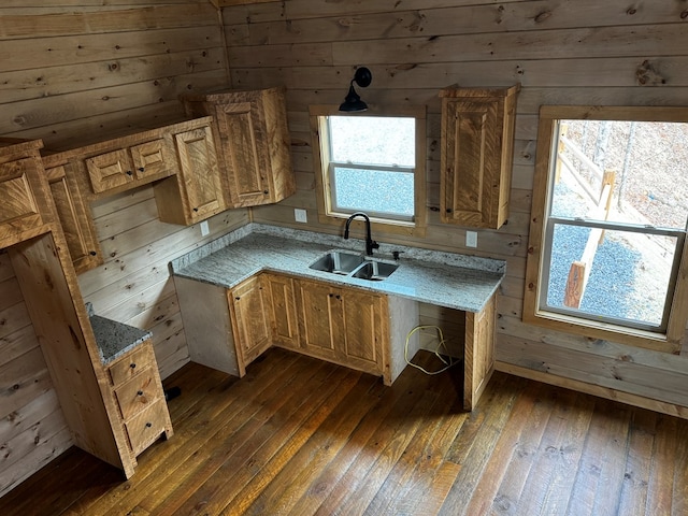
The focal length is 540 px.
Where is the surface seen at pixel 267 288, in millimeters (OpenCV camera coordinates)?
(-576, 230, 4012)

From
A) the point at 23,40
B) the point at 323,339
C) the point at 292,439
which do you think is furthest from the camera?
the point at 323,339

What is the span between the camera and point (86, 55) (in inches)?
122

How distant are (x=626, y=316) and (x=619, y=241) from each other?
48 cm

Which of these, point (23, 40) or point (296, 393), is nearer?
point (23, 40)

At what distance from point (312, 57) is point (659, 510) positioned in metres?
3.34

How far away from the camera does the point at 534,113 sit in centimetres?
306

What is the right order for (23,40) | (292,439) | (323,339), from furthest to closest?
(323,339) > (292,439) > (23,40)

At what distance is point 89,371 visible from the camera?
114 inches

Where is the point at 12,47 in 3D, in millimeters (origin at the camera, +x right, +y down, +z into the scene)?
(-1713, -1086, 2764)

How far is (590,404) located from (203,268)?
2.79 meters

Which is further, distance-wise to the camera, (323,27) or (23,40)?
(323,27)

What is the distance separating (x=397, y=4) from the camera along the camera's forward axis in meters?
3.25

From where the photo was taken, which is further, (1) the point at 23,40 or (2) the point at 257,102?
(2) the point at 257,102

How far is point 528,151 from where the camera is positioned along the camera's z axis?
3.14m

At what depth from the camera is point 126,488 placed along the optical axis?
3.04m

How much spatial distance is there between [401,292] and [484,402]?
929mm

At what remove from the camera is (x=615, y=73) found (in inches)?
110

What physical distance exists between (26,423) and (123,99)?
6.62 ft

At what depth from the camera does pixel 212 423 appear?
11.5 ft

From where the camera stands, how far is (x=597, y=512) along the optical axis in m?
2.69

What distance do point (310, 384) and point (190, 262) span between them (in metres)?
1.26

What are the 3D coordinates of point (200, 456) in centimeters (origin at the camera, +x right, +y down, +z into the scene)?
(-86, 120, 322)
